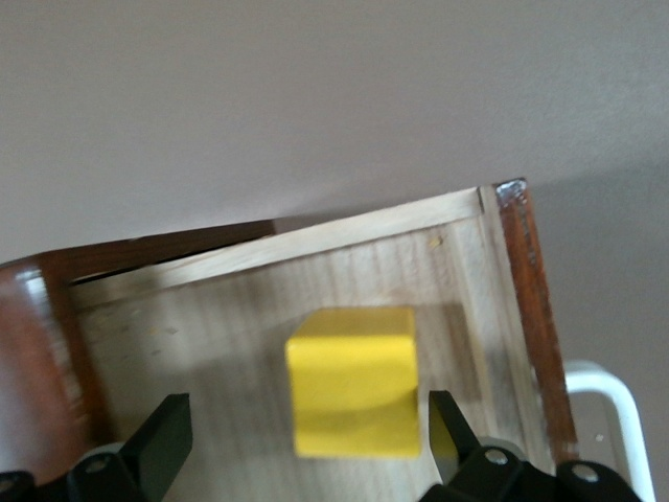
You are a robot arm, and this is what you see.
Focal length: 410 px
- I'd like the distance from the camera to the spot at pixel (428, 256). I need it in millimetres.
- approximately 154 millimetres
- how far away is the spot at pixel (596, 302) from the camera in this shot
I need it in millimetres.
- approximately 284 millimetres
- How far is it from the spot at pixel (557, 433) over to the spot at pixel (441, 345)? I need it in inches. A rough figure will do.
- approximately 2 inches
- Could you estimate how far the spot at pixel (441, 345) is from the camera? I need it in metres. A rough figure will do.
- approximately 0.16 metres
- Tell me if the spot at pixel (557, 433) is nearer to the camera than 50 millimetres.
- nope
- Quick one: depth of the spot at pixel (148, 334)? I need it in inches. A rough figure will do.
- approximately 7 inches
